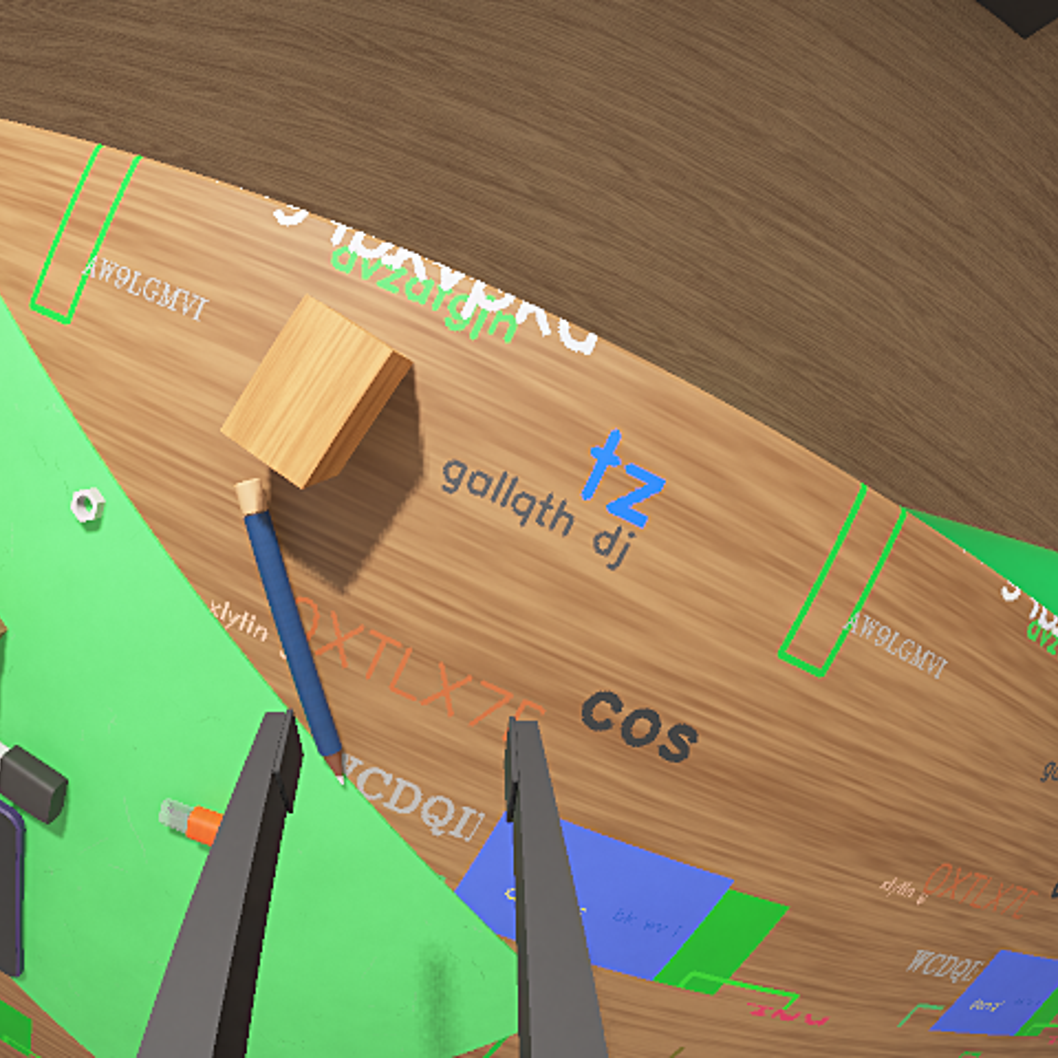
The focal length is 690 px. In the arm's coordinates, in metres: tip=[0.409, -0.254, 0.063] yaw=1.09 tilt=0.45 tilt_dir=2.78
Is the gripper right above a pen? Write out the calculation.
Pen: pixel (289, 622)
Going straight down, the gripper lands at: (452, 573)
Gap right in the picture ≈ -0.061 m
Gap up in the picture ≈ -0.018 m
Picture right, in the arm's axes = (cos(yaw), sin(yaw)) = (cos(1.09), sin(1.09)) = (0.462, 0.887)
Picture up, in the arm's axes = (-sin(yaw), cos(yaw)) = (-0.887, 0.462)
Move = gap right · picture right + gap up · picture up = -0.061 · (0.462, 0.887) + (-0.018) · (-0.887, 0.462) = (-0.012, -0.062) m
Goal = tip + move = (0.409, -0.254) + (-0.012, -0.062) = (0.397, -0.316) m
Length of the move = √((-0.012)² + (-0.062)²) = 0.063 m
Lined up (within 0.02 m)? 0.063 ≥ 0.02, so no
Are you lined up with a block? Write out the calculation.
Block: pixel (316, 395)
Going straight down, the gripper lands at: (452, 573)
Gap right in the picture ≈ -0.039 m
Gap up in the picture ≈ 0.066 m
Picture right, in the arm's axes = (cos(yaw), sin(yaw)) = (cos(1.09), sin(1.09)) = (0.462, 0.887)
Picture up, in the arm's axes = (-sin(yaw), cos(yaw)) = (-0.887, 0.462)
Move = gap right · picture right + gap up · picture up = -0.039 · (0.462, 0.887) + 0.066 · (-0.887, 0.462) = (-0.077, -0.004) m
Goal = tip + move = (0.409, -0.254) + (-0.077, -0.004) = (0.332, -0.258) m
Length of the move = √((-0.077)² + (-0.004)²) = 0.077 m
Lined up (within 0.02 m)? 0.077 ≥ 0.02, so no
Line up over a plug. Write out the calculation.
Plug: pixel (190, 821)
Going straight down, the gripper lands at: (452, 573)
Gap right in the picture ≈ -0.115 m
Gap up in the picture ≈ -0.116 m
Picture right, in the arm's axes = (cos(yaw), sin(yaw)) = (cos(1.09), sin(1.09)) = (0.462, 0.887)
Picture up, in the arm's axes = (-sin(yaw), cos(yaw)) = (-0.887, 0.462)
Move = gap right · picture right + gap up · picture up = -0.115 · (0.462, 0.887) + (-0.116) · (-0.887, 0.462) = (0.050, -0.156) m
Goal = tip + move = (0.409, -0.254) + (0.050, -0.156) = (0.459, -0.410) m
Length of the move = √(0.050² + (-0.156)²) = 0.164 m
Already lined up (within 0.02 m)? 0.164 ≥ 0.02, so no
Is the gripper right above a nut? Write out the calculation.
Nut: pixel (80, 508)
Going straight down, the gripper lands at: (452, 573)
Gap right in the picture ≈ -0.159 m
Gap up in the picture ≈ 0.023 m
Picture right, in the arm's axes = (cos(yaw), sin(yaw)) = (cos(1.09), sin(1.09)) = (0.462, 0.887)
Picture up, in the arm's axes = (-sin(yaw), cos(yaw)) = (-0.887, 0.462)
Move = gap right · picture right + gap up · picture up = -0.159 · (0.462, 0.887) + 0.023 · (-0.887, 0.462) = (-0.094, -0.130) m
Goal = tip + move = (0.409, -0.254) + (-0.094, -0.130) = (0.315, -0.384) m
Length of the move = √((-0.094)² + (-0.130)²) = 0.160 m
Lined up (within 0.02 m)? 0.160 ≥ 0.02, so no
